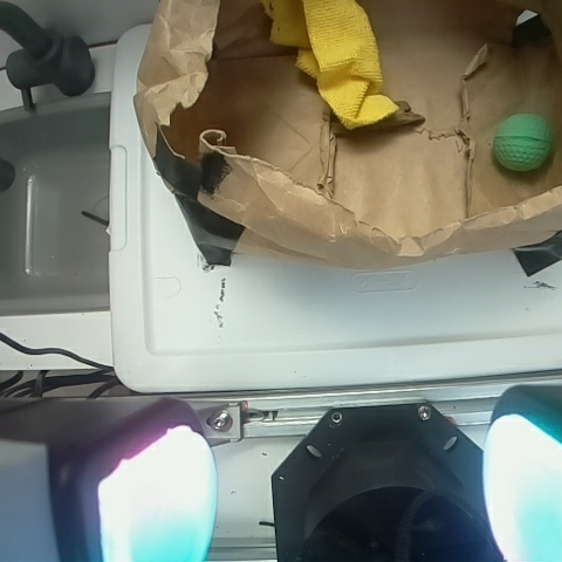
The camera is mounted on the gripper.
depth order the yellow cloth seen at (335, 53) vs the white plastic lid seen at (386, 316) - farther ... white plastic lid
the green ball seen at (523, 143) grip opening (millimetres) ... 38
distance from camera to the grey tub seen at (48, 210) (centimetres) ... 31.3
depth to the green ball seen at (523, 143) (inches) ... 9.9
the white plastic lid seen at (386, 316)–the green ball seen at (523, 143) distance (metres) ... 0.150
